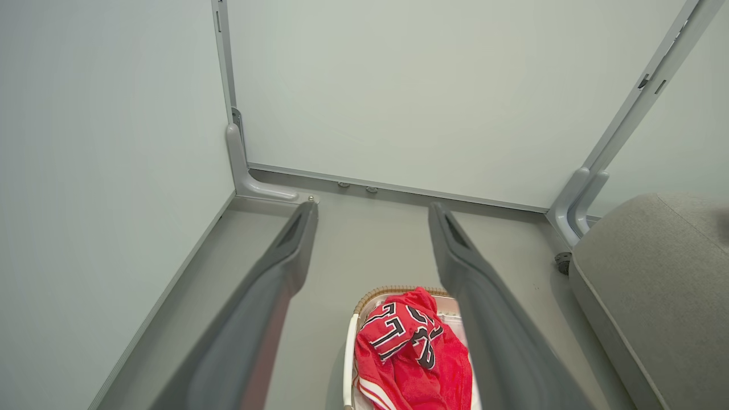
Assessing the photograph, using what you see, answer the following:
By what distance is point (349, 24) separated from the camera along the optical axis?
1.898ft

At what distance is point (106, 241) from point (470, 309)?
0.430m

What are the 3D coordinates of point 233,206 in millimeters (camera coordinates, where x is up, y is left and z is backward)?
(-31, 367, -761)

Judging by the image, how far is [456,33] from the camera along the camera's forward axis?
58.3 centimetres

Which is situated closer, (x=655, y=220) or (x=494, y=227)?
(x=655, y=220)

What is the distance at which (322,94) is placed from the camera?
2.188ft

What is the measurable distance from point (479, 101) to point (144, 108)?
26.01 inches

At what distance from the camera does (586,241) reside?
0.616 m

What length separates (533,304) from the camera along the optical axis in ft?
2.154

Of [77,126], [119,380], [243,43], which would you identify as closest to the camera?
[77,126]

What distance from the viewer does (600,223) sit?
1.963 feet

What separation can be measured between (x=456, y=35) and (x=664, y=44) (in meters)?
0.477

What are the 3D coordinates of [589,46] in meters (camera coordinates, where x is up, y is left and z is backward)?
(0.329, -0.493, -0.589)

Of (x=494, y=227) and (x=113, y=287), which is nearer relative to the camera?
(x=113, y=287)

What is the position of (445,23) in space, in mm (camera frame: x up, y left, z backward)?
(361, -166, -574)

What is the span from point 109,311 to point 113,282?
0.038 meters

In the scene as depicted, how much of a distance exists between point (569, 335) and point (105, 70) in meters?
0.925

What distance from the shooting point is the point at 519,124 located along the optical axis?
700mm

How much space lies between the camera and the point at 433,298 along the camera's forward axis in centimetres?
46.3

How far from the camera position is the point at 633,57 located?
59.7 centimetres

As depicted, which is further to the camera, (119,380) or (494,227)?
(494,227)

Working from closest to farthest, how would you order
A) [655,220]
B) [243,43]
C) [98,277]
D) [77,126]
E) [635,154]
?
1. [77,126]
2. [98,277]
3. [655,220]
4. [243,43]
5. [635,154]

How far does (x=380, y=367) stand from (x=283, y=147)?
1.914ft
